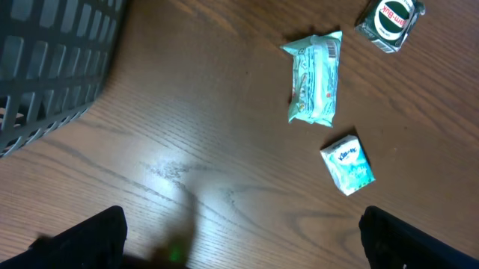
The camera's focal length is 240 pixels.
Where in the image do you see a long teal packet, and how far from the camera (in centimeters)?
(314, 77), 31cm
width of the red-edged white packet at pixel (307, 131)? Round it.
I can't tell, because I don't see any red-edged white packet.
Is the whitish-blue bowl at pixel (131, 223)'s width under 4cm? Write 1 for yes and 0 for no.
I don't see any whitish-blue bowl in this image.
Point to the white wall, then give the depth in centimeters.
I can't spot any white wall.
